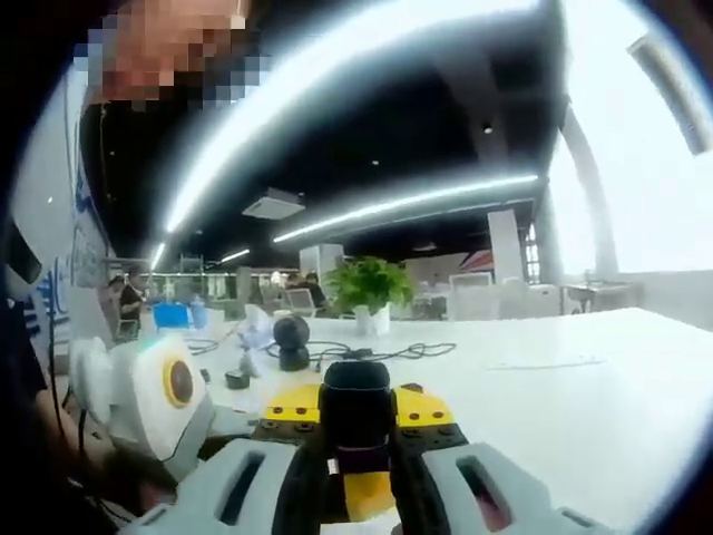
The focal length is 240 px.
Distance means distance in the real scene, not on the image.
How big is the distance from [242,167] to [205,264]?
2.945 metres

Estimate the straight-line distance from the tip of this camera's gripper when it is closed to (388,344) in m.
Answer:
0.645

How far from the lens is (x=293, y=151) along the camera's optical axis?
8.039 feet

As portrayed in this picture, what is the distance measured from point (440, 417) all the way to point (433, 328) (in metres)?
0.908

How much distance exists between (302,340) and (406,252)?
4.720m

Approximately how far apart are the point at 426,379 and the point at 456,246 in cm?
483.4

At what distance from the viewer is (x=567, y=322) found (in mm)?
627

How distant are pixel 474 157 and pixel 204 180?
373.4 centimetres

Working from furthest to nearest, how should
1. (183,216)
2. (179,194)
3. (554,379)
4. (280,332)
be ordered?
(183,216) > (179,194) > (280,332) > (554,379)

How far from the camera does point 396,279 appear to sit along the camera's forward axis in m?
0.874

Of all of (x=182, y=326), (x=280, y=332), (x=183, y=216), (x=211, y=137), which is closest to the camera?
(x=280, y=332)

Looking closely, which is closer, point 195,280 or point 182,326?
point 182,326

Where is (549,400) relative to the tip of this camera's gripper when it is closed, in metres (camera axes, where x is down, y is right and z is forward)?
(0.140, 0.270, 0.114)

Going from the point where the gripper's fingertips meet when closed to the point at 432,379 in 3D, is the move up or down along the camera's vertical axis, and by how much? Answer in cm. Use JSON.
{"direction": "down", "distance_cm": 15.9}

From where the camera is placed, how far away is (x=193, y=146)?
5.996 ft

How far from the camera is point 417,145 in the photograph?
251.6cm

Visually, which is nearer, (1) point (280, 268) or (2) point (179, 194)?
(2) point (179, 194)

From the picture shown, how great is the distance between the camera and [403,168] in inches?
120.52

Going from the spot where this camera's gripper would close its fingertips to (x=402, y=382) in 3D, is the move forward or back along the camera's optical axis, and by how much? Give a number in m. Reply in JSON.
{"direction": "forward", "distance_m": 0.306}

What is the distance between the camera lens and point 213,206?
3357mm

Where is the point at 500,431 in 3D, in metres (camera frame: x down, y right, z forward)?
(0.201, 0.170, 0.215)

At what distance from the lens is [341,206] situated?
4179mm

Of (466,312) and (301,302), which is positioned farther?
(301,302)

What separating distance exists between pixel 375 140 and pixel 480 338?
2.498m

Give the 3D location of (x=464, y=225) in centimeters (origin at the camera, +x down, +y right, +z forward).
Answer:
(-106.7, 211.1, 479.5)

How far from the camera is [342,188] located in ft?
11.592

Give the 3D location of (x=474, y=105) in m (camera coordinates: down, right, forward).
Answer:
(-1.710, 1.075, 1.749)
